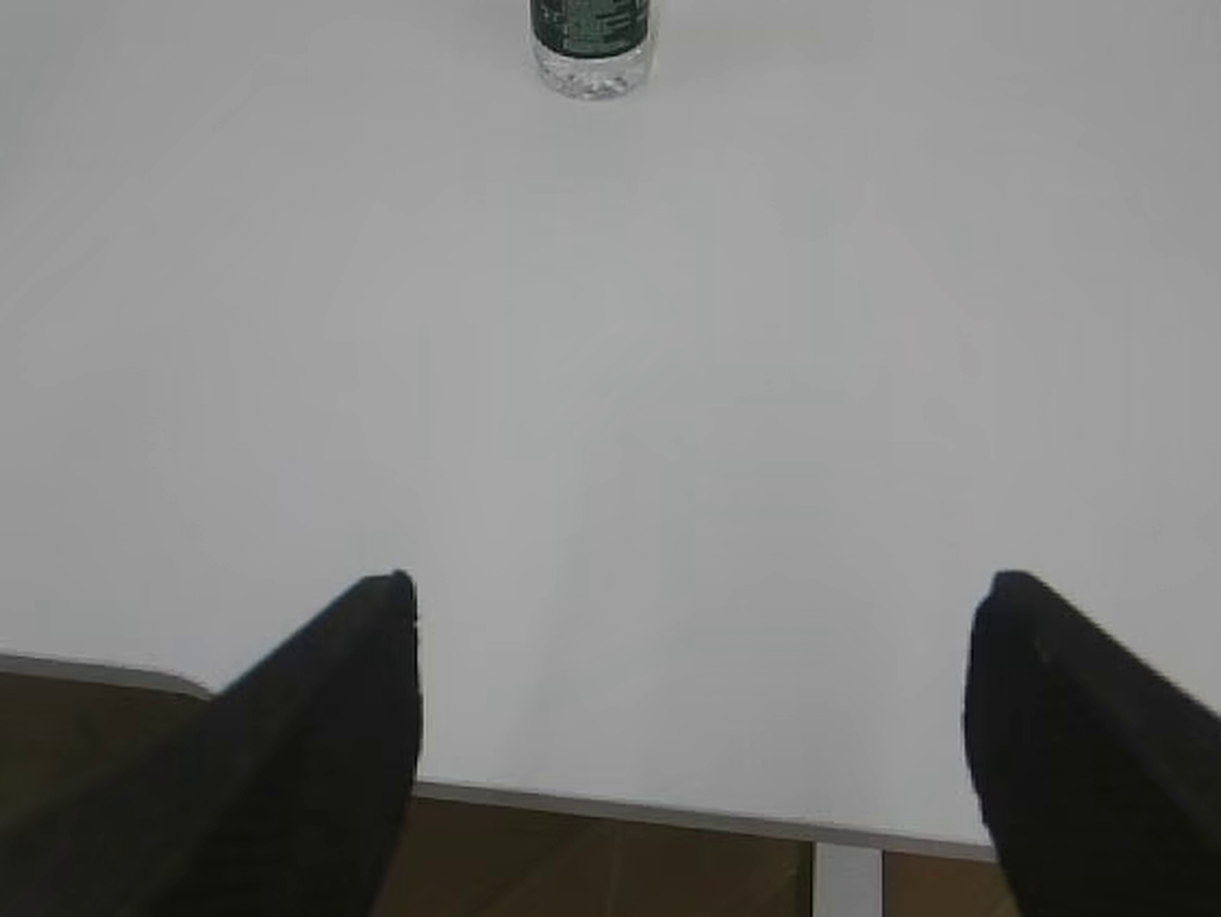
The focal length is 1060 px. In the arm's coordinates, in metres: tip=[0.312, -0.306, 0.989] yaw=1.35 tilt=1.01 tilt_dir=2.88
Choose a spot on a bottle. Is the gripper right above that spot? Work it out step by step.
Bottle: at (589, 3)
Where the gripper would land: (629, 904)
Offset right in the picture ≈ -0.025 m
Offset up in the picture ≈ 0.379 m
Picture right, in the arm's axes = (cos(yaw), sin(yaw)) = (cos(1.35), sin(1.35)) = (0.219, 0.976)
Picture up, in the arm's axes = (-sin(yaw), cos(yaw)) = (-0.976, 0.219)
Move = offset right * picture right + offset up * picture up = -0.025 * (0.219, 0.976) + 0.379 * (-0.976, 0.219) = (-0.375, 0.059) m
Target = tip + move = (0.312, -0.306) + (-0.375, 0.059) = (-0.063, -0.247) m
Length of the move = sqrt((-0.375)^2 + 0.059^2) = 0.380 m
Lined up (within 0.02 m)? 0.380 >= 0.02, so no
